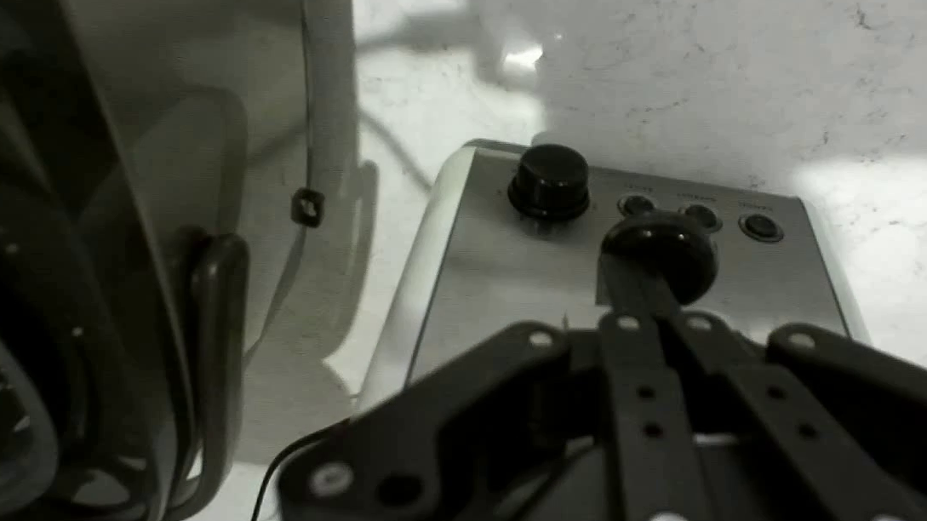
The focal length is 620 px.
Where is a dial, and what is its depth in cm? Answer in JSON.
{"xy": [551, 179], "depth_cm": 21.3}
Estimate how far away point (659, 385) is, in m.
0.10
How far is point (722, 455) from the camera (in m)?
0.09
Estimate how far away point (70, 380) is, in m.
0.15
